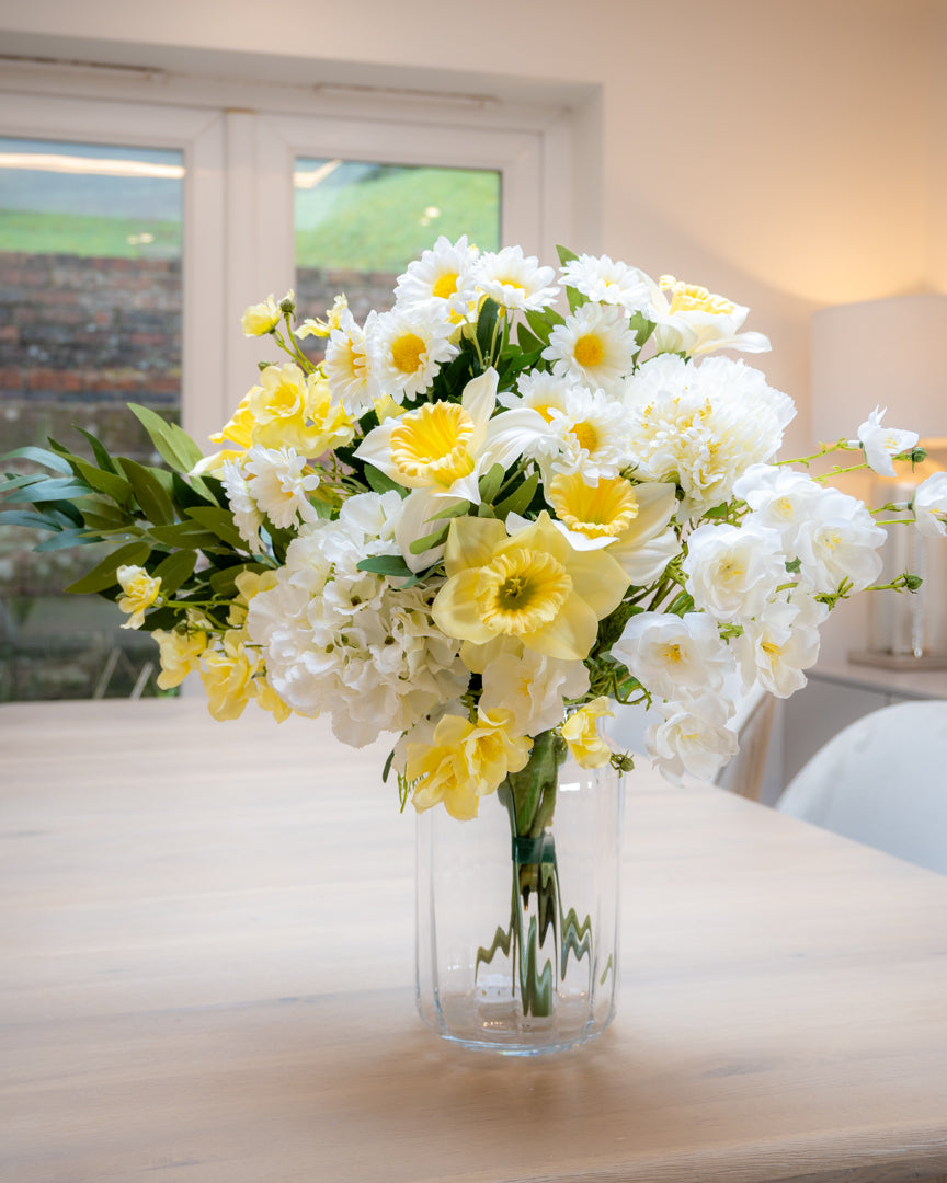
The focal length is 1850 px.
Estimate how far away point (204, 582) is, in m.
1.339
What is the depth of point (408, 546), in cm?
117.0
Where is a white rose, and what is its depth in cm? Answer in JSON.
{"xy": [674, 653], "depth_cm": 116.0}
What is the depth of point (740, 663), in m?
1.198
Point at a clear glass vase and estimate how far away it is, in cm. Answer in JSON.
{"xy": [523, 917], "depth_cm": 131.4}
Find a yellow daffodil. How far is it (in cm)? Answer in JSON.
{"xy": [524, 588], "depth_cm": 115.0}
